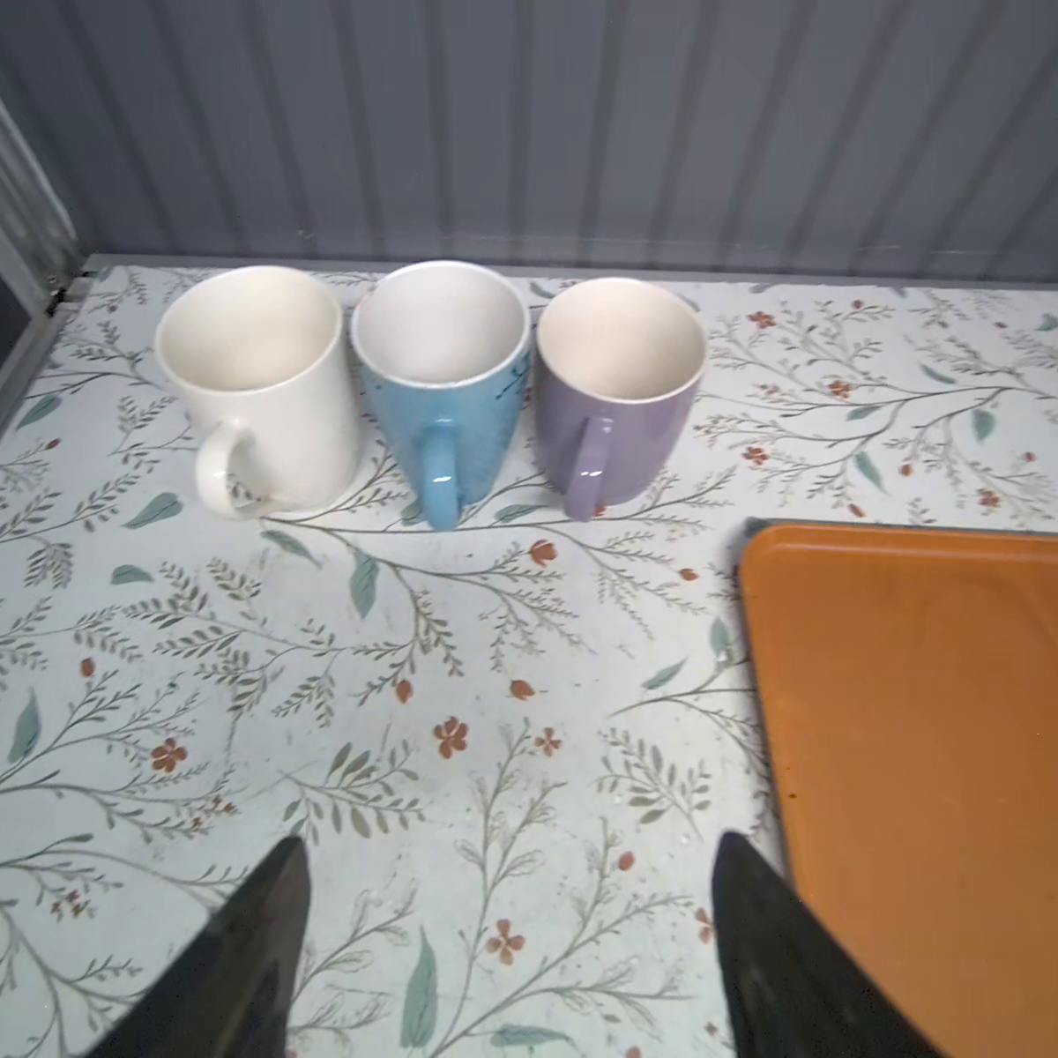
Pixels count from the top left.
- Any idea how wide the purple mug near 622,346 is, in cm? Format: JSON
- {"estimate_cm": 8}
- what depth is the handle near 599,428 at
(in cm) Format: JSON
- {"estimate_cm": 28}
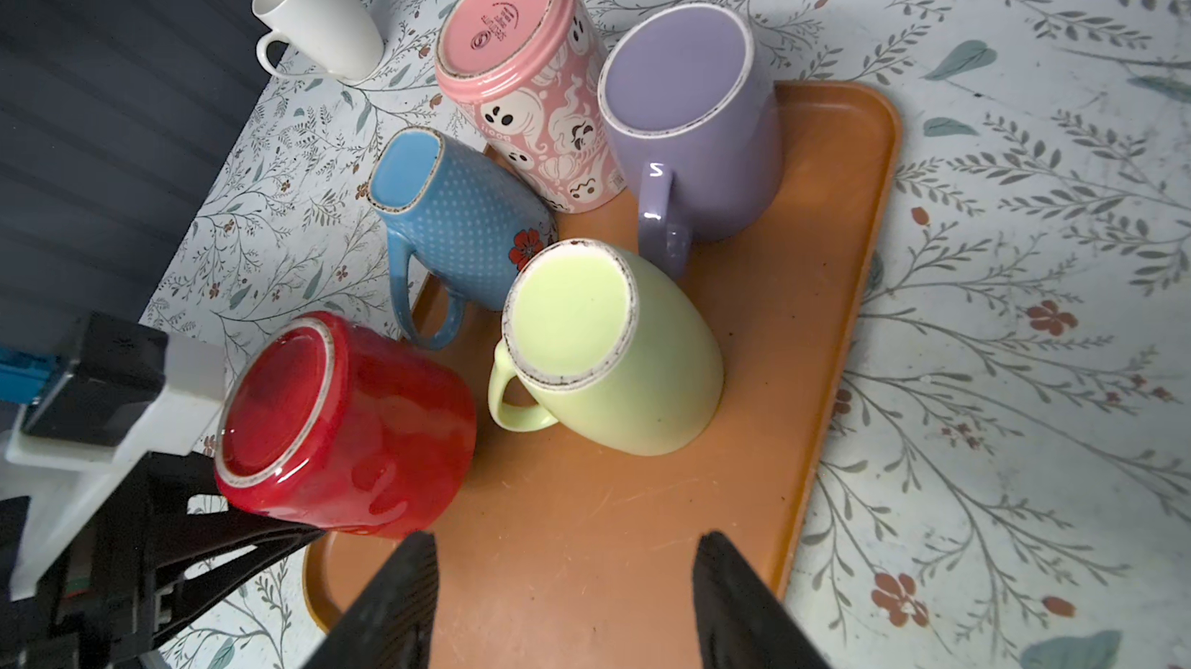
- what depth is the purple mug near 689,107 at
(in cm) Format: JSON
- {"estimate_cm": 21}
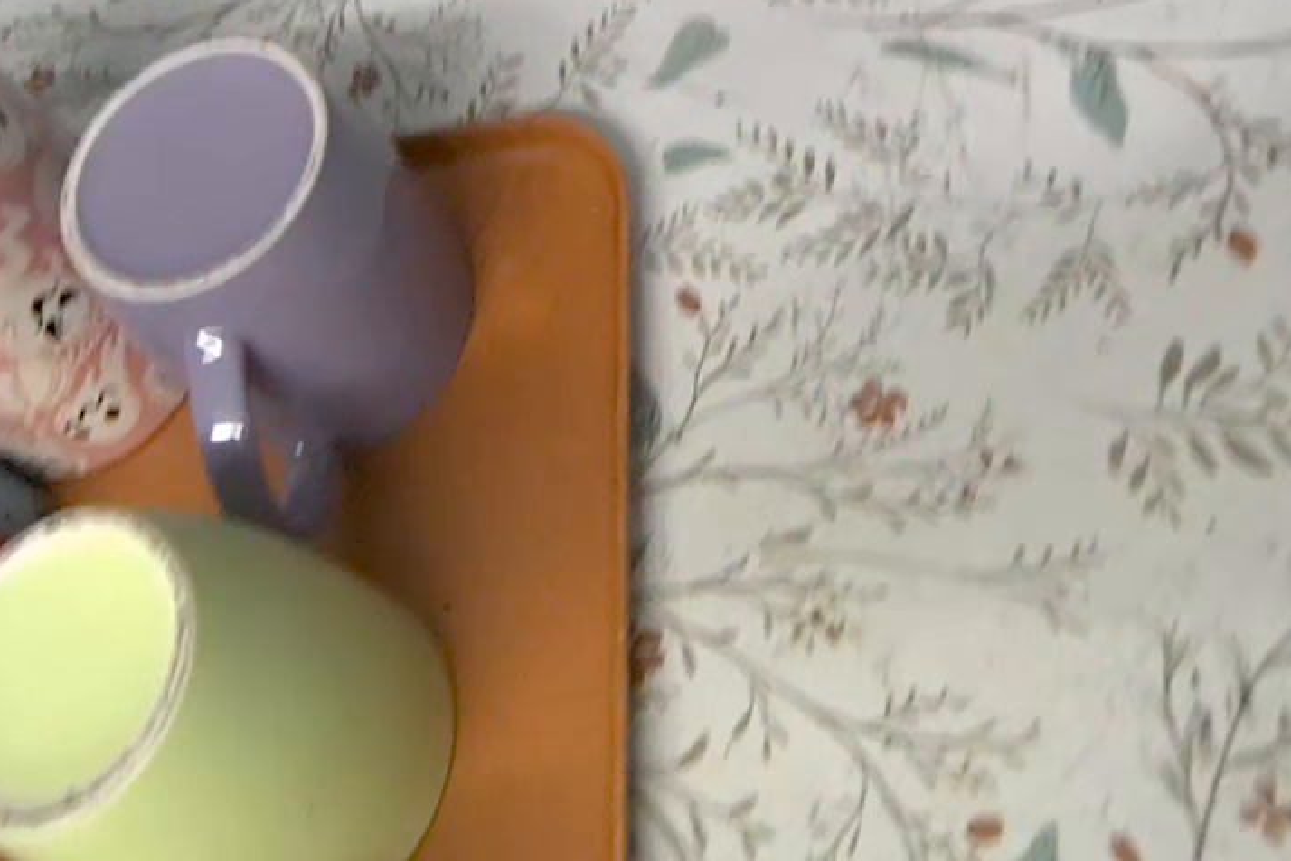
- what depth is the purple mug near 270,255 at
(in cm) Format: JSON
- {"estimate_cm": 29}
